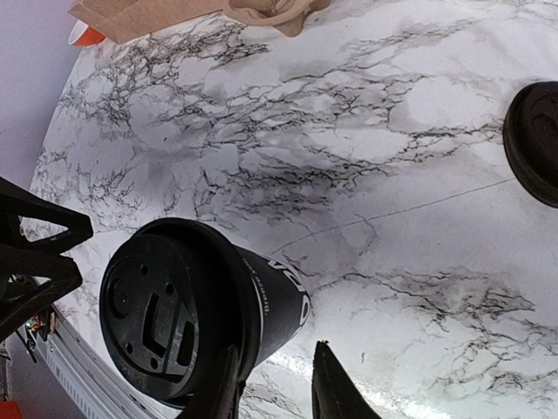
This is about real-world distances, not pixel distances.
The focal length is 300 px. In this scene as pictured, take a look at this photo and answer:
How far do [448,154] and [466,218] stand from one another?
0.046m

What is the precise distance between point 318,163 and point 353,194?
1.43 inches

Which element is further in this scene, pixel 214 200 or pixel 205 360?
pixel 214 200

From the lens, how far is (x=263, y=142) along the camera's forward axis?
0.817 feet

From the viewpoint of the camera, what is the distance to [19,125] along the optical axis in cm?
49.2

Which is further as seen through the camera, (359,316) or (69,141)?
(69,141)

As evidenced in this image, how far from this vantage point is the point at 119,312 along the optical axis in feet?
0.400

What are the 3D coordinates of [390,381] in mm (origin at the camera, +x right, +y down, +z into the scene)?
(79, 117, 167)

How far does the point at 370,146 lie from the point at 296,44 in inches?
5.07

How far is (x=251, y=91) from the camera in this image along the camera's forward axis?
10.51 inches

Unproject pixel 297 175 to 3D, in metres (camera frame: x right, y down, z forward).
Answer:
(0.020, -0.024, 0.229)

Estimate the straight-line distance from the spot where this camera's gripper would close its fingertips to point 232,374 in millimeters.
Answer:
19

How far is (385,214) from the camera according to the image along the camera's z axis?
0.193 m

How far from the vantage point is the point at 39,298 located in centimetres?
11.6

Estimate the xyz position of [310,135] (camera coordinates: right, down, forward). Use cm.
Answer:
(3.1, -5.6, 23.0)

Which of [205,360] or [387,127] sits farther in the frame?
[387,127]

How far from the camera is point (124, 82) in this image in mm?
386

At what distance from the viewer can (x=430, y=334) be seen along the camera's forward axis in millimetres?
163

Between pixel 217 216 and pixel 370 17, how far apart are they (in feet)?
0.745

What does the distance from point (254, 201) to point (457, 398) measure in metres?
0.212

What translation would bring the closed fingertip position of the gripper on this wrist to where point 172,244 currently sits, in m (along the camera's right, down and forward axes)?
(-0.040, -0.037, 0.019)

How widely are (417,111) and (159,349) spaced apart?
217 mm

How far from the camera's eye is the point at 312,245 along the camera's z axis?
0.213m

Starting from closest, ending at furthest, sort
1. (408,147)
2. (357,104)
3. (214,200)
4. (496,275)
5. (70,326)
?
(496,275) → (408,147) → (357,104) → (214,200) → (70,326)

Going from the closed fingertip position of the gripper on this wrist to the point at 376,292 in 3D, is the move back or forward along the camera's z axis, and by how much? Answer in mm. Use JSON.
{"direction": "forward", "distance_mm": 92}

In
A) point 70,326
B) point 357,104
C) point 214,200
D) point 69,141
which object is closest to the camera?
point 357,104

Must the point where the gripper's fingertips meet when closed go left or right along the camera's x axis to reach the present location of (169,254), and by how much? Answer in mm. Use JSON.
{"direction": "left", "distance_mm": 41}
